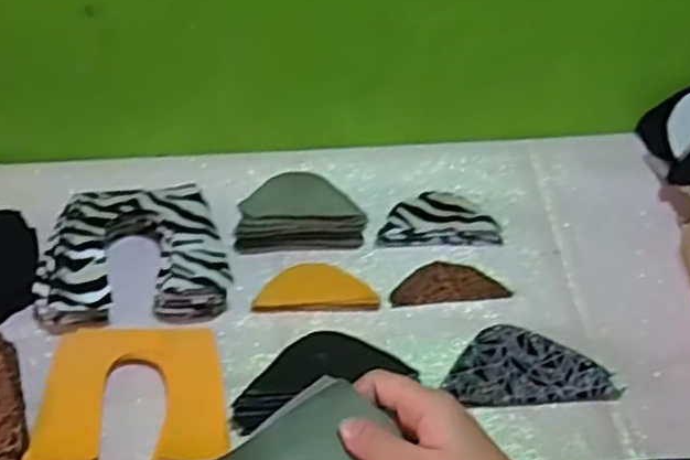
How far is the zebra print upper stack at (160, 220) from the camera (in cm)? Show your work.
Edges: (36, 272), (232, 273)
Physical size ≈ 17.7 cm
Apparent size = √((232 − 36)² + (273 − 272)²) = 196 px
Focal length ≈ 780 px
Distance = focal length × physical size ÷ apparent size = 780 × 17.7 ÷ 196 = 70.4 cm
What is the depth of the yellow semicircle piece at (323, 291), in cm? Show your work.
Edges: (252, 301), (380, 299)
Physical size ≈ 11.5 cm
Apparent size = √((380 − 252)² + (301 − 299)²) = 128 px
Distance = focal length × physical size ÷ apparent size = 780 × 11.5 ÷ 128 = 70.1 cm
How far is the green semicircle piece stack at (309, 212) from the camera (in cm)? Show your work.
Edges: (236, 226), (367, 221)
Physical size ≈ 12.2 cm
Apparent size = √((367 − 236)² + (226 − 221)²) = 131 px
Distance = focal length × physical size ÷ apparent size = 780 × 12.2 ÷ 131 = 72.6 cm
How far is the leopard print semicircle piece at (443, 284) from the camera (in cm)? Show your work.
Edges: (389, 300), (510, 290)
Physical size ≈ 11.1 cm
Apparent size = √((510 − 389)² + (300 − 290)²) = 121 px
Distance = focal length × physical size ÷ apparent size = 780 × 11.1 ÷ 121 = 71.6 cm
